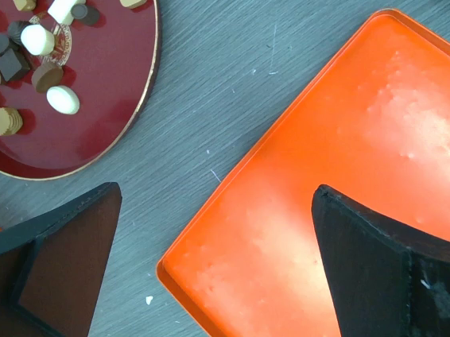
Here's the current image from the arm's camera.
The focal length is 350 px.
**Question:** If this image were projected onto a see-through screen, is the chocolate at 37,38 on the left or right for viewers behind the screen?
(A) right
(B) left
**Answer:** A

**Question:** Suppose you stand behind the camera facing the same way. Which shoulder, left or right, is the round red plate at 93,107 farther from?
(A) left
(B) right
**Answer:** B

